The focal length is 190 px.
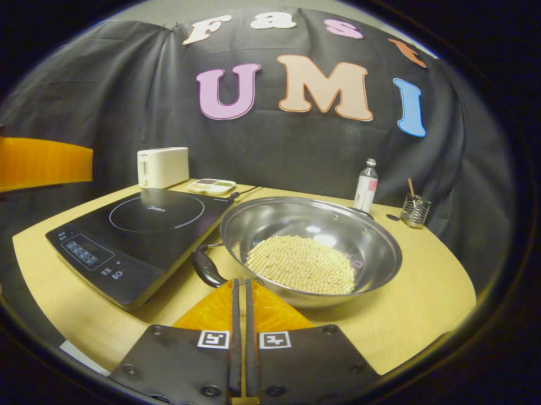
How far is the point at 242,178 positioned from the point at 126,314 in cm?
69.0

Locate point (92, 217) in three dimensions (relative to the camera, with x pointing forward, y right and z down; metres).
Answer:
(0.235, -0.363, 0.033)

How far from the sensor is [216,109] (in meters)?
0.637

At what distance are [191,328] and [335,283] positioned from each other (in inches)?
8.77

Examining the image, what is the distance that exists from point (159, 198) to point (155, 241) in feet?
0.700

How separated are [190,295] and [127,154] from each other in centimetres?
78.4

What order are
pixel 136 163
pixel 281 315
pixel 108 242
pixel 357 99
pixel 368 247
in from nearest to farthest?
1. pixel 281 315
2. pixel 108 242
3. pixel 368 247
4. pixel 357 99
5. pixel 136 163

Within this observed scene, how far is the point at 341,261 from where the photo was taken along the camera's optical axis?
11.20 inches

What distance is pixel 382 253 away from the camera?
238 mm

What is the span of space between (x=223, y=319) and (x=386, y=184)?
2.594ft

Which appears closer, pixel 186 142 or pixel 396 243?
pixel 396 243

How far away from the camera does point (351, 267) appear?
26.6cm

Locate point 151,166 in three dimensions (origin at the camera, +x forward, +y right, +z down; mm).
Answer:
(518, -407, -149)

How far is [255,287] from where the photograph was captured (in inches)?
4.76

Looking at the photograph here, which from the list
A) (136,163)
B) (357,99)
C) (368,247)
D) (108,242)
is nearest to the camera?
(108,242)

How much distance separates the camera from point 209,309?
0.084 meters

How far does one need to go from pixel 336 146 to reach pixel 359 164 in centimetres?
12.3

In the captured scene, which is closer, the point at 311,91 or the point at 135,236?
the point at 135,236

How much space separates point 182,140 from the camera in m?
0.708

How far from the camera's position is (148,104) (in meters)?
0.600

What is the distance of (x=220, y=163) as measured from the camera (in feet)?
2.416

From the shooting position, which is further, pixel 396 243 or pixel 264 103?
pixel 264 103

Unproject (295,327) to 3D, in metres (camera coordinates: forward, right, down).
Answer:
(0.072, 0.016, 0.073)
